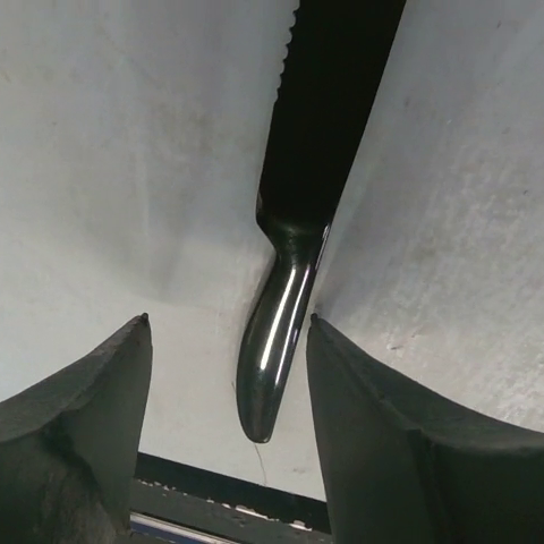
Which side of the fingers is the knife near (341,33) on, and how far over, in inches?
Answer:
The TCP must translate sideways to align with the knife near (341,33), by 0.9 in right.
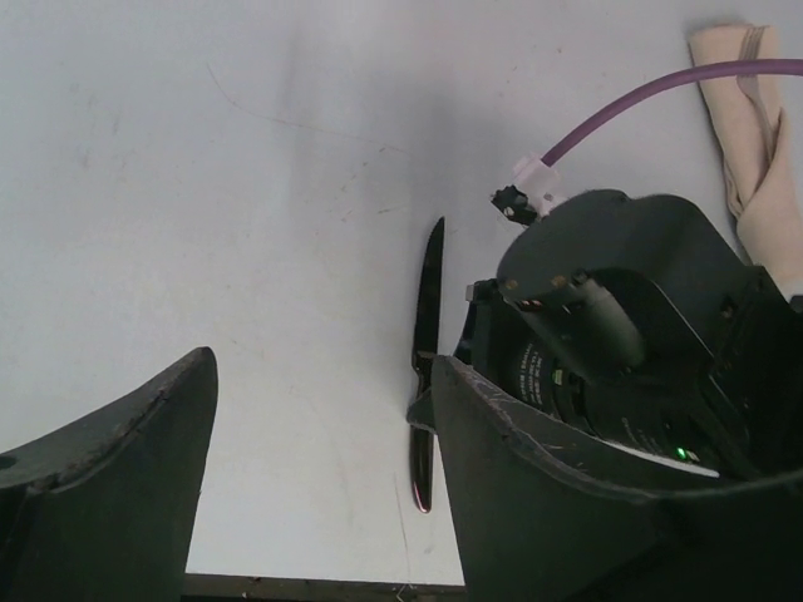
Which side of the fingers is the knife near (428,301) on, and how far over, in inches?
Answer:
The TCP must translate sideways to align with the knife near (428,301), by 3.1 in right.
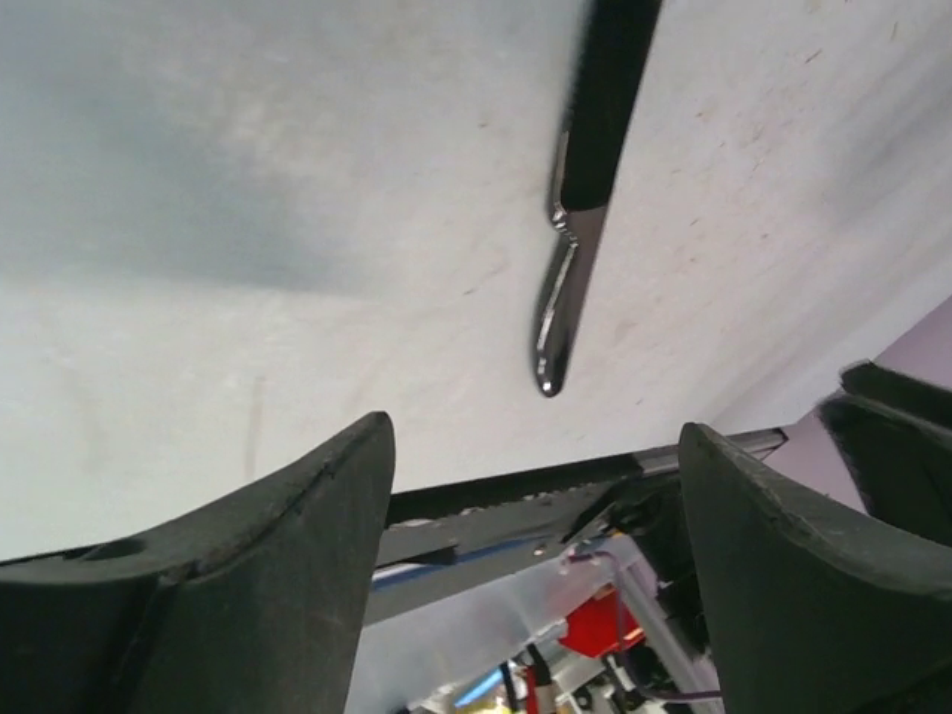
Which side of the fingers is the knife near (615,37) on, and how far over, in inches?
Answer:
The TCP must translate sideways to align with the knife near (615,37), by 0.7 in right.
